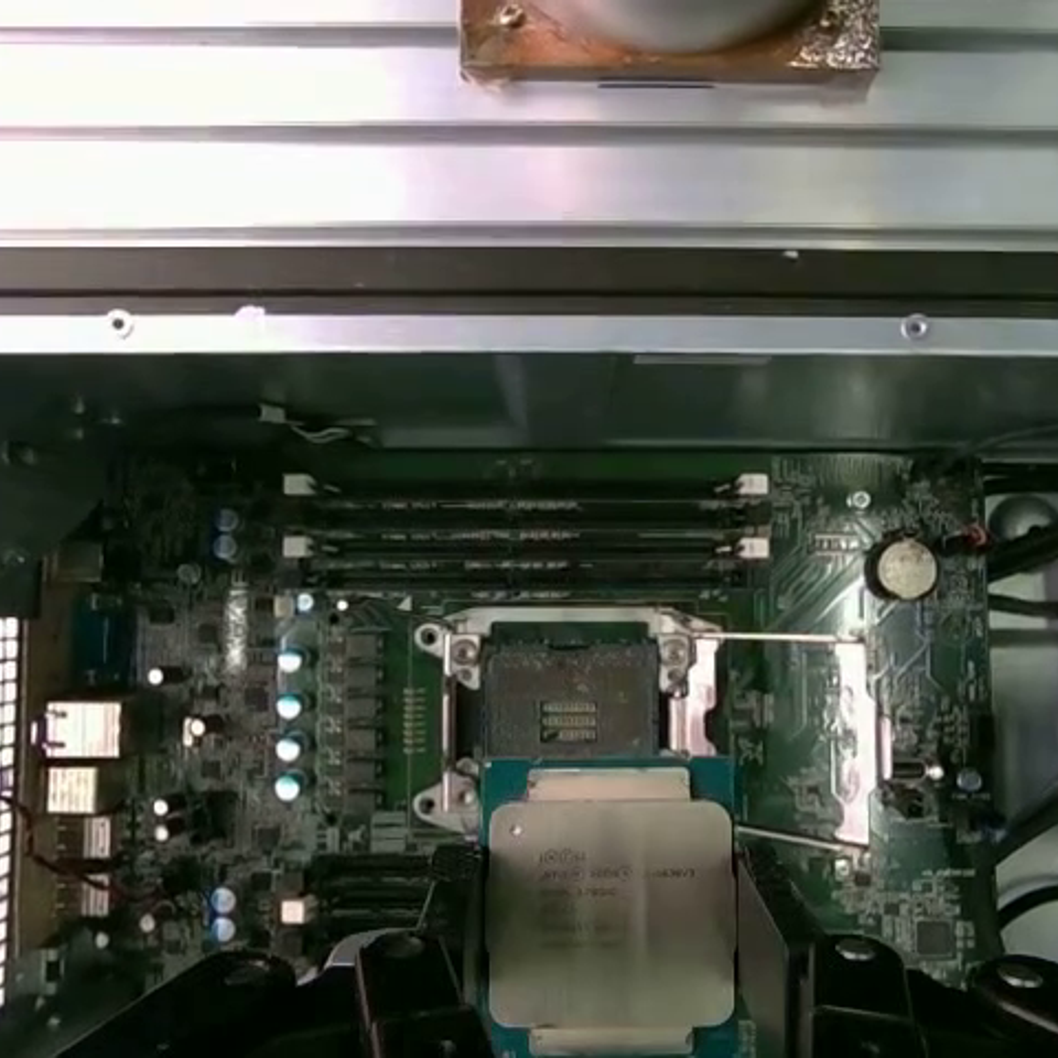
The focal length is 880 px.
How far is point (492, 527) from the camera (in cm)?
29.6
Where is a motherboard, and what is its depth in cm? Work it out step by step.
Pixel: (325, 629)
Endpoints: (49, 709), (988, 709)
Apparent size = 988 − 49 = 939 px
True size ≈ 30.1 cm
Depth = focal length × true size ÷ apparent size = 880 × 30.1 ÷ 939 = 28.2 cm
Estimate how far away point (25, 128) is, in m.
0.32
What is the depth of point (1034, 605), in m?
0.31
